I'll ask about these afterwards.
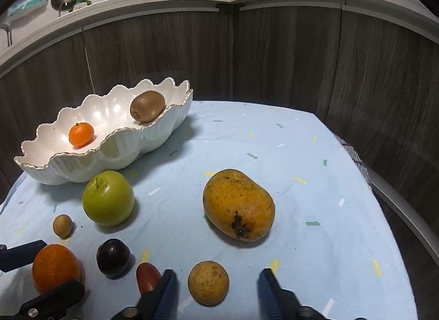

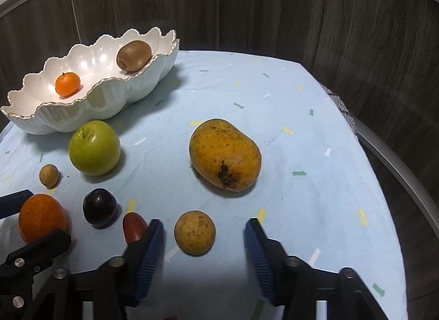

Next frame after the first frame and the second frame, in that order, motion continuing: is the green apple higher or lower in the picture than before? Higher.
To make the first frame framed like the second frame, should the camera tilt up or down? Down.
